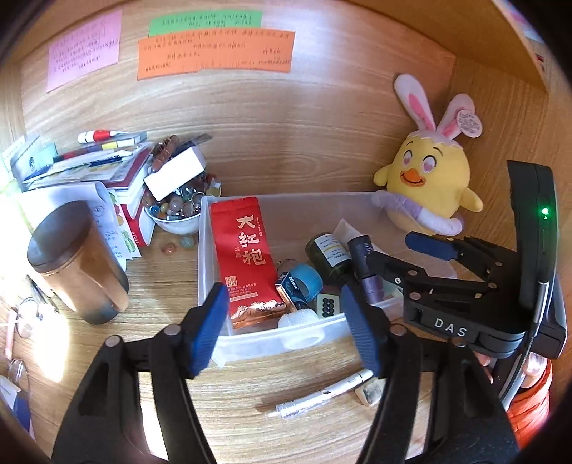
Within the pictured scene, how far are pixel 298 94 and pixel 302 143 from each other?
0.081 metres

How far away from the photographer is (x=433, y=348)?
0.061m

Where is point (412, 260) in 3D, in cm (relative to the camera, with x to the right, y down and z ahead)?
(17.2, 4.0, 26.1)

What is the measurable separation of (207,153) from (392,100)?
0.318 m

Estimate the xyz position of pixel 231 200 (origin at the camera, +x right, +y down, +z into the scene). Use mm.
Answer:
(-60, -34, 236)

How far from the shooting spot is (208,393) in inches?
5.90

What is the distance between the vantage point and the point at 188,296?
0.734 feet

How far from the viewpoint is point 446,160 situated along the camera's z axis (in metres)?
0.250

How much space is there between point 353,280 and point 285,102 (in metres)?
0.252

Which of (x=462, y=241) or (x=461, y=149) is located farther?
(x=461, y=149)

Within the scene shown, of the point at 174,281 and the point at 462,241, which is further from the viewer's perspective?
the point at 174,281

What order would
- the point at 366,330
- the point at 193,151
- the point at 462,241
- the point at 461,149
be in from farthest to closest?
the point at 461,149 > the point at 193,151 > the point at 462,241 > the point at 366,330

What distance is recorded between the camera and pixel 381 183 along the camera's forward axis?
1.236ft

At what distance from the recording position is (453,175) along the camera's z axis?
248mm

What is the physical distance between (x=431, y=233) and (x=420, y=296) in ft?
0.735

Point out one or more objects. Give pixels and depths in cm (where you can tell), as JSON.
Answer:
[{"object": "white pen", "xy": [322, 394], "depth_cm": 15.3}, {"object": "dark green bottle", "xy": [327, 255], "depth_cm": 23.7}, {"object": "brown lidded jar", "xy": [75, 261]}, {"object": "white box", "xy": [175, 175], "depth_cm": 23.1}, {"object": "blue tape roll", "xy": [304, 282], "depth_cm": 21.2}, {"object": "small eraser", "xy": [370, 391], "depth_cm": 15.4}]

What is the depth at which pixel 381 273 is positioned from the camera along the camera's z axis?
0.532 ft

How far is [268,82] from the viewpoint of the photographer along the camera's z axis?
0.249 metres
